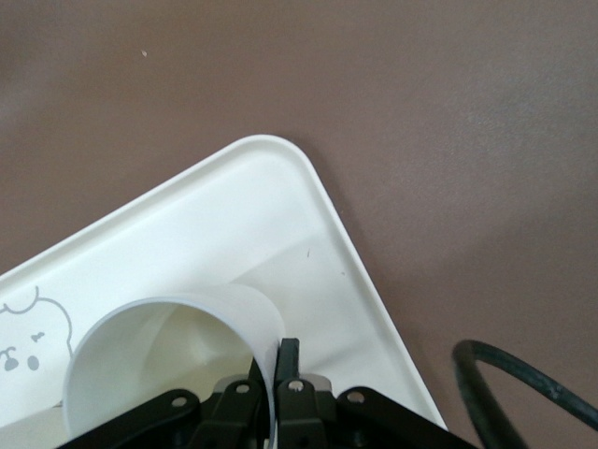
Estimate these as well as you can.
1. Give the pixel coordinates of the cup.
(158, 355)
